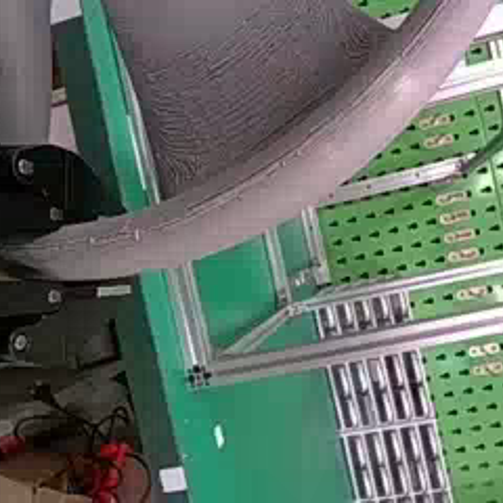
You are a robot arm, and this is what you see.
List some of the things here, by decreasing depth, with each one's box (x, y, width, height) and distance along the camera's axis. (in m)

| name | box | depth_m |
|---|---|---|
| aluminum profile frame | [321, 155, 148, 52] | 1.133 |
| aluminum profile frame | [264, 228, 29, 80] | 0.785 |
| aluminum profile frame | [166, 264, 50, 109] | 0.400 |

